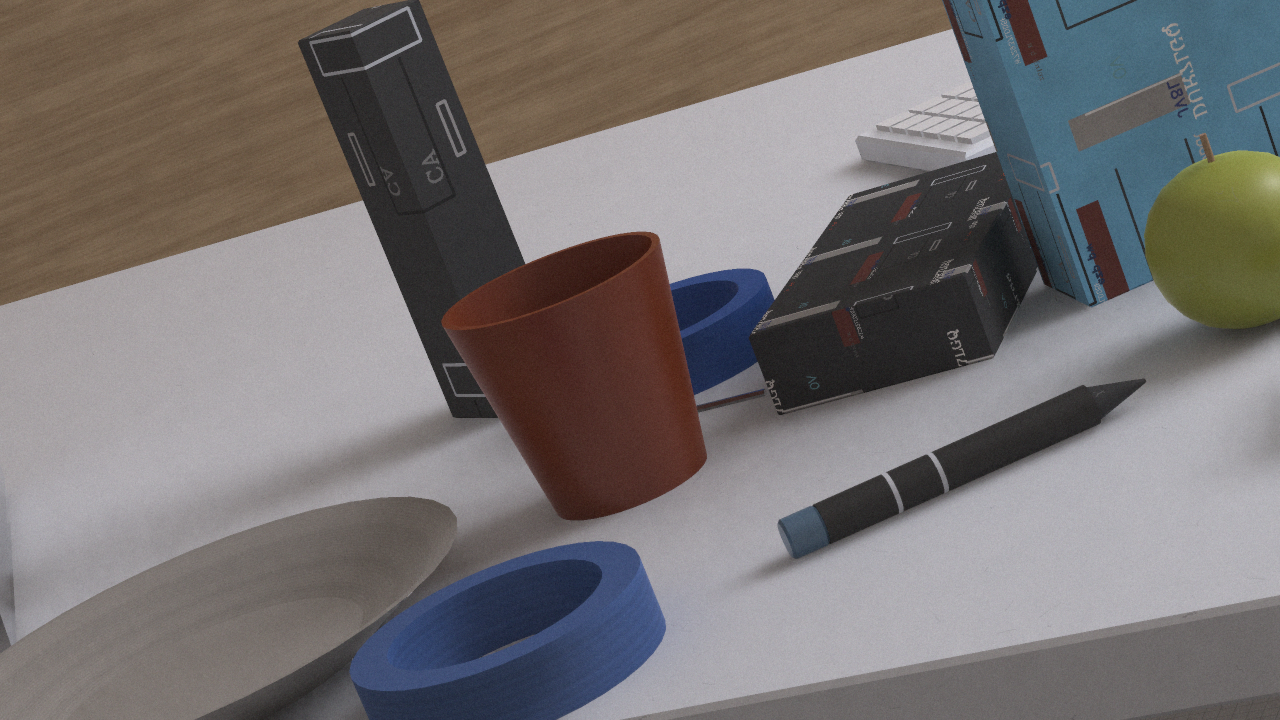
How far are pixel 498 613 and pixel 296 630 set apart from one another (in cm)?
12.4

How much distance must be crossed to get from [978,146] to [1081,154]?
26.6 cm

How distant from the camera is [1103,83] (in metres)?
1.168

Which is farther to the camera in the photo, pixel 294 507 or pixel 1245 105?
pixel 294 507

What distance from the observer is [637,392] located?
1149 mm

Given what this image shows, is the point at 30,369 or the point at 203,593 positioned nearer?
the point at 203,593

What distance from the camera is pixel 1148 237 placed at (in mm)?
1086

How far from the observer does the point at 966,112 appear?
1497 millimetres

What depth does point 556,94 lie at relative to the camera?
406.5 cm

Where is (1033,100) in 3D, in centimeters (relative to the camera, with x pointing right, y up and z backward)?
(14.6, 9.7, -116.3)

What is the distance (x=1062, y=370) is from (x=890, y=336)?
79 millimetres

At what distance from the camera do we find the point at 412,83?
132.1 centimetres

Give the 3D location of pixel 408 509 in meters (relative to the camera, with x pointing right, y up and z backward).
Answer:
(-0.088, -0.057, -1.190)

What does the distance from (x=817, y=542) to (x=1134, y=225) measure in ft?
0.731

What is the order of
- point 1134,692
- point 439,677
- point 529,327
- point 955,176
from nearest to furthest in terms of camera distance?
point 1134,692 → point 439,677 → point 529,327 → point 955,176

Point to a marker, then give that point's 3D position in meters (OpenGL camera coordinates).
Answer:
(950,466), at (0.103, -0.035, -1.041)

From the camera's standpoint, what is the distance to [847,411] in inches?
46.29

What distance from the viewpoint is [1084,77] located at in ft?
3.825
